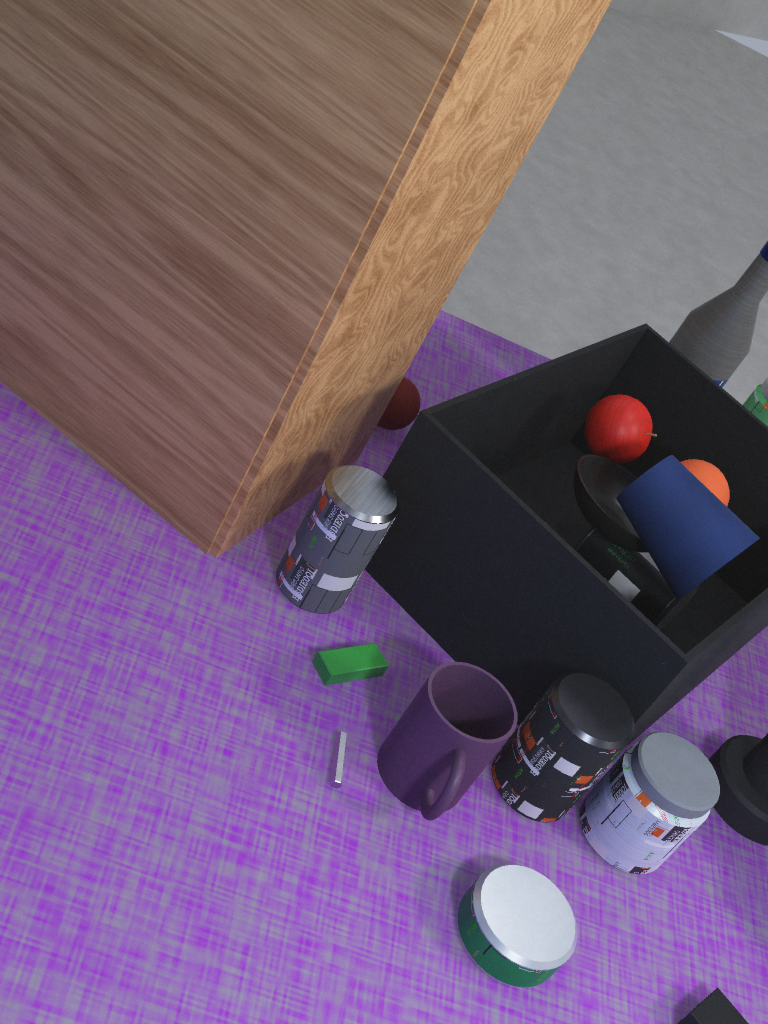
From the viewpoint of this photo, the can at pixel <516, 925> is nine hundred sixty-three millimetres away.
From the viewpoint of this photo, pixel <424, 159> is nine hundred twenty-six millimetres away.
From the viewpoint of this photo, the jar at pixel <649, 802> is one thousand forty-four millimetres away.
From the viewpoint of this photo, pixel <221, 535> is one thousand one hundred thirty-seven millimetres away.
From the viewpoint of this photo, pixel <717, 684> is one thousand three hundred nineteen millimetres away.
From the viewpoint of this photo, pixel <596, 318> is three thousand one hundred seventy-four millimetres away.
Of pixel <644, 464> and pixel <585, 577>, the more remote from the camera is pixel <644, 464>.
